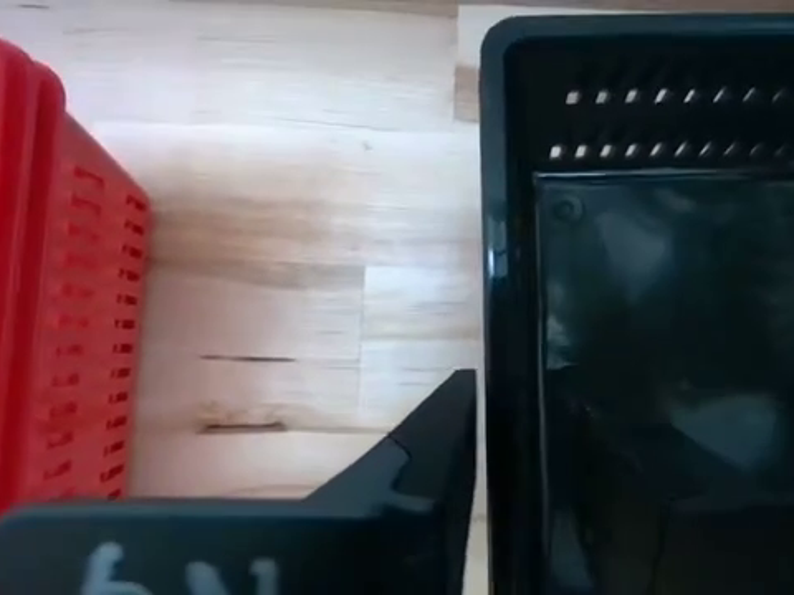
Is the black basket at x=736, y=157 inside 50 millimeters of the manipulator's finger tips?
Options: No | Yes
No
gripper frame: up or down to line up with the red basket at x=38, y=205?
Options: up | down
up
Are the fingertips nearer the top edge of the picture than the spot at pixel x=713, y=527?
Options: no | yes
yes
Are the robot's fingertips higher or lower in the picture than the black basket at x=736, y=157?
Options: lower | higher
lower
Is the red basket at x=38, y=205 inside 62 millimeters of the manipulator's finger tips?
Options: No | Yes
No
